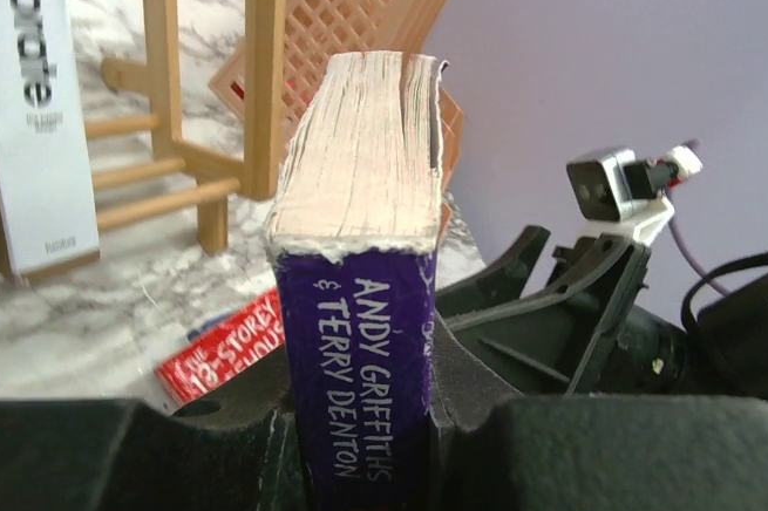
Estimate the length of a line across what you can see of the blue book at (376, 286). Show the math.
True span ≈ 2.0 cm
Endpoints: (276, 282), (433, 289)
Span in the image = sqrt((433 - 276)^2 + (289 - 282)^2) = 157 px
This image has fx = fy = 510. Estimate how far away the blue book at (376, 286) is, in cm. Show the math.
Depth = focal length * true span / span in the image = 510 * 2.0 / 157 = 6.5 cm
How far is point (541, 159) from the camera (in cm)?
81.7
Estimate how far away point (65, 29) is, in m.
0.226
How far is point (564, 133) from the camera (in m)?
0.790
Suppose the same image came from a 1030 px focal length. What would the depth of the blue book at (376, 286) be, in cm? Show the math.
Depth = focal length * true span / span in the image = 1030 * 2.0 / 157 = 13.1 cm
